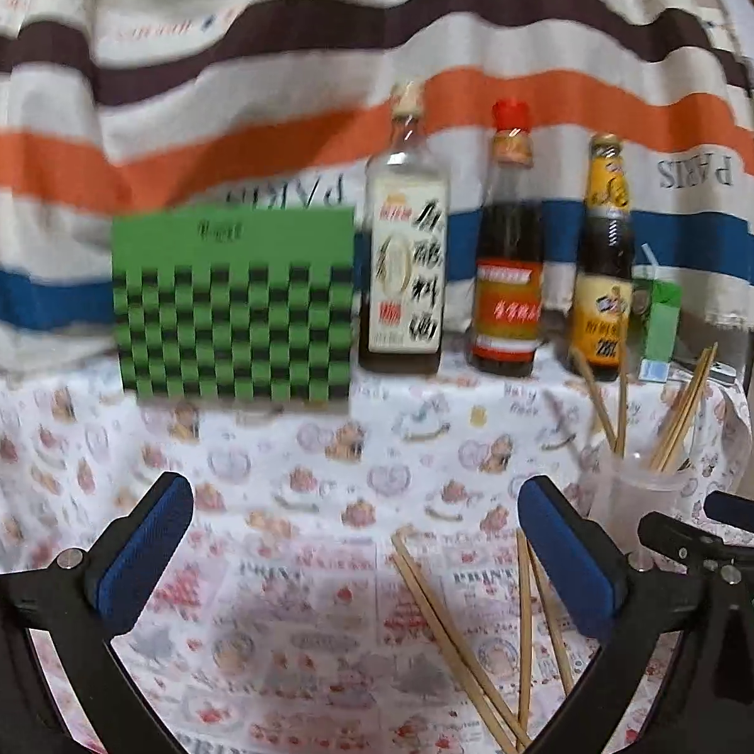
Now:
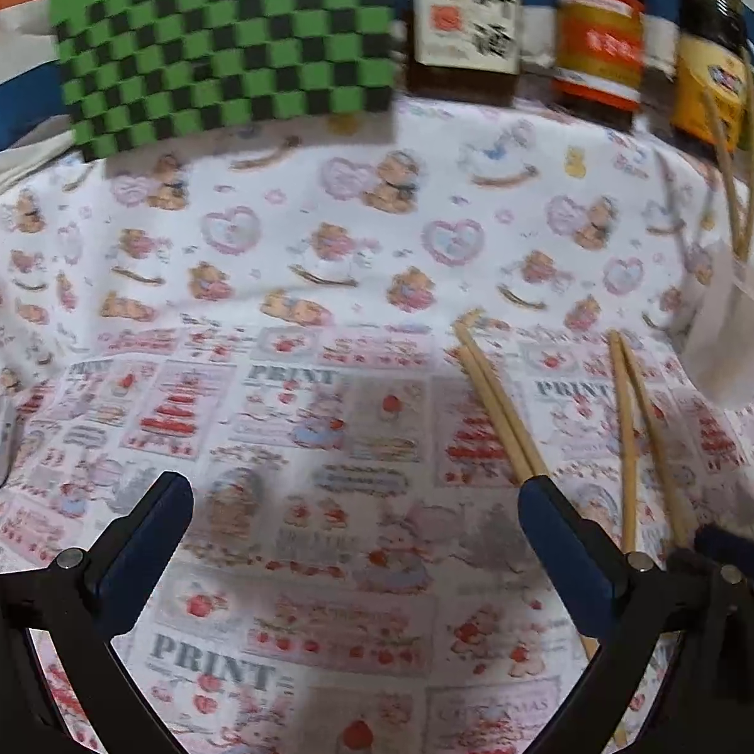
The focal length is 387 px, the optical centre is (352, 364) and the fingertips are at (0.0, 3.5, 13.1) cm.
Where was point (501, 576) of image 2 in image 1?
[425, 697]
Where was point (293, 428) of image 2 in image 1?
[274, 607]
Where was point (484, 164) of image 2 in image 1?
[412, 425]
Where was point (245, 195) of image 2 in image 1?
[243, 443]
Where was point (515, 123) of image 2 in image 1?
[433, 395]
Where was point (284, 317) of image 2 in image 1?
[263, 530]
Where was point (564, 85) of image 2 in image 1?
[476, 349]
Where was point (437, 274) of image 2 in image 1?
[377, 502]
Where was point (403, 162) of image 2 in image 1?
[355, 428]
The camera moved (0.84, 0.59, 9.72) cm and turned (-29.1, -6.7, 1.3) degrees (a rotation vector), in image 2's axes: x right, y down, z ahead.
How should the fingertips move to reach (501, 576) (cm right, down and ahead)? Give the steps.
Same point in image 1: (425, 697)
Lens distortion: too large to triangulate
Estimated depth ≈ 13.5 cm
Right of the camera ≈ 6.2 cm
Down from the camera ≈ 8.9 cm
From the fingertips = (right, down, depth) - fingertips = (6.2, 8.9, 13.5) - (0.0, 3.5, 13.1) = (6.2, 5.4, 0.4) cm
Between the fingers? no
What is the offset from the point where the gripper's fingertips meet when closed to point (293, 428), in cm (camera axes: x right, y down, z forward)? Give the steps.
Same point in image 1: (274, 607)
Lens distortion: too large to triangulate
Estimated depth ≈ 20.0 cm
Right of the camera = (x - centre x) * depth / focal length = (293 - 352) * 20.0 / 387 = -3.0 cm
Down from the camera = (y - centre y) * depth / focal length = (428 - 364) * 20.0 / 387 = 3.3 cm
From the fingertips = (right, down, depth) - fingertips = (-3.0, 3.3, 20.0) - (0.0, 3.5, 13.1) = (-3.0, -0.2, 6.9) cm
Between the fingers? no
